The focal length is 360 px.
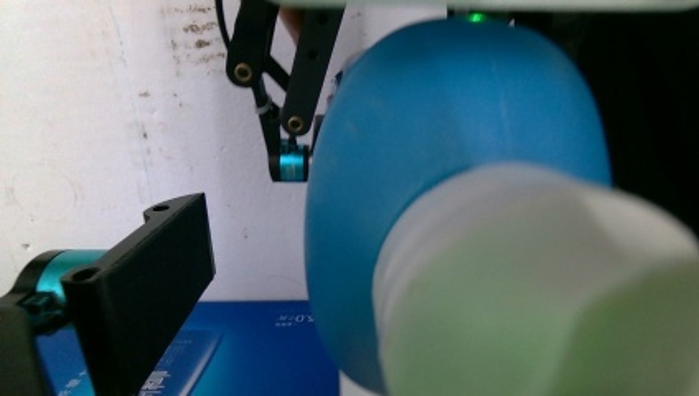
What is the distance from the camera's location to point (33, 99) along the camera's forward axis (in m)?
0.28

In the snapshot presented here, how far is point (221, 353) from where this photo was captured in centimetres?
26.0

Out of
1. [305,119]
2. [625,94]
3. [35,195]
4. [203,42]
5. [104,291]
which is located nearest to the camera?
[104,291]

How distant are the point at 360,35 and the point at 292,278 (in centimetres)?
21.3

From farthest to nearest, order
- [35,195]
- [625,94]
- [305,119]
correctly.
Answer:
[625,94], [35,195], [305,119]

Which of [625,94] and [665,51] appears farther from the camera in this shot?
[625,94]

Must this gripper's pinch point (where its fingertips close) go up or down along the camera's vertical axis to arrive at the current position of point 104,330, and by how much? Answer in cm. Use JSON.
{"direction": "down", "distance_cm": 2.2}

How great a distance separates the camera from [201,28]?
267 millimetres

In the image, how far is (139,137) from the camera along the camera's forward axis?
0.938 feet

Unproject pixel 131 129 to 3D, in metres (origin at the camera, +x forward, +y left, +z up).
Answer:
(0.284, 0.173, 0.054)

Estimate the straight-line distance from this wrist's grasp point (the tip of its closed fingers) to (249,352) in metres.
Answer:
0.20

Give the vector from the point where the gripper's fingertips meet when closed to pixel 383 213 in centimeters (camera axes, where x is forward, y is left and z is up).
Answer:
(-6.5, 0.6, 0.4)

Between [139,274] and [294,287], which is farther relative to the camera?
[294,287]

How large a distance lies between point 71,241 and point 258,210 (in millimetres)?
165

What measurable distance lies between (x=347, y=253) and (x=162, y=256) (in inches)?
2.38

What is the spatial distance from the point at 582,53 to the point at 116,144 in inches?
17.04

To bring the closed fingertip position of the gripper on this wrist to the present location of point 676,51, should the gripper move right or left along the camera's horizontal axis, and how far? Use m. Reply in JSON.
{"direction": "right", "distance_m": 0.248}

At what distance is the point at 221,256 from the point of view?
316mm

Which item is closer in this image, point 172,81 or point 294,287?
point 172,81

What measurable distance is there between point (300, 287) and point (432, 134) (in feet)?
0.97

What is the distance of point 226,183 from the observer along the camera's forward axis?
299 mm

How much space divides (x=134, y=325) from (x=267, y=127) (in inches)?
3.05

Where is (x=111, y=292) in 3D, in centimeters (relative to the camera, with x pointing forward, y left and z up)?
(7.6, 5.0, -2.0)

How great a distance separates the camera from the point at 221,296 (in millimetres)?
326

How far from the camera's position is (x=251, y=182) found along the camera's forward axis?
30.0 cm

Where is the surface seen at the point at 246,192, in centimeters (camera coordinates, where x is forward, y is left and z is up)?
(30.2, 8.6, 0.4)

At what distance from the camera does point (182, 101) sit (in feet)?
0.92
